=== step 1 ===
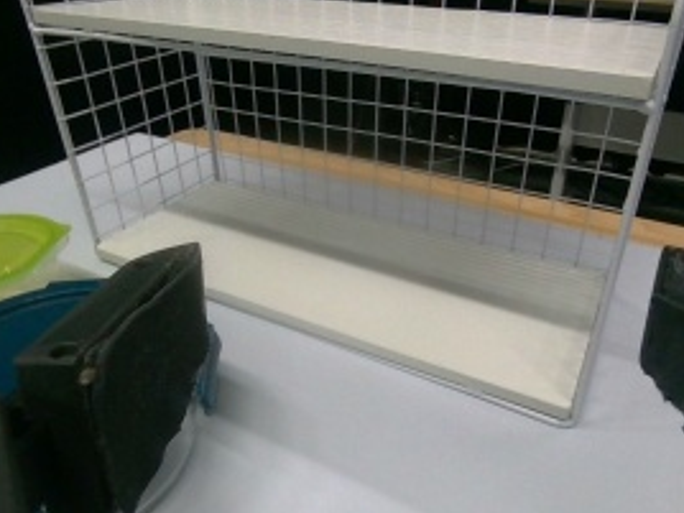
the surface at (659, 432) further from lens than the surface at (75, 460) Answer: Yes
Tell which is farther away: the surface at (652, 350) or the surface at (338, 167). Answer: The surface at (338, 167)
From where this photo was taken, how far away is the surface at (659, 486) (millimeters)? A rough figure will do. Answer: 277 mm
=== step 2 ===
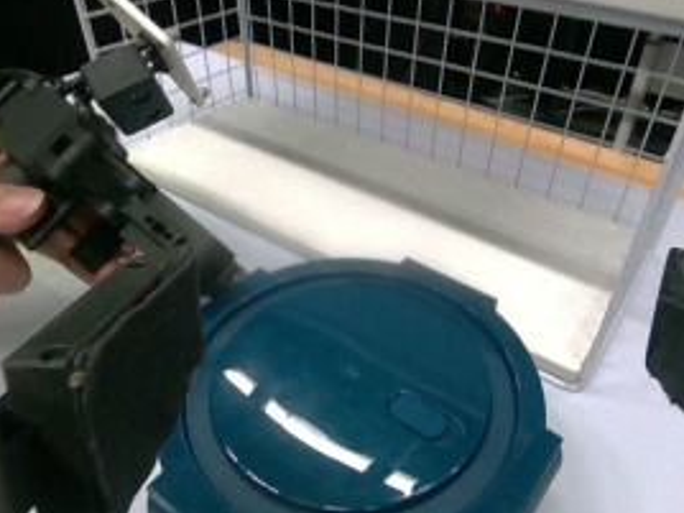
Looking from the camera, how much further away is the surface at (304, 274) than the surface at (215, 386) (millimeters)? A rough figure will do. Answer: 41 mm
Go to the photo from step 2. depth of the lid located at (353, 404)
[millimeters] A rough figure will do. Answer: 207 mm
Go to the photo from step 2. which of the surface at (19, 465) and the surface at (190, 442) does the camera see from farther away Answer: The surface at (190, 442)
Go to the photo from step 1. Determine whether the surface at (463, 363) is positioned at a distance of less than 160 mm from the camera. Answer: No
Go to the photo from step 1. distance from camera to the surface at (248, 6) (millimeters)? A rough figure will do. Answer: 391 mm
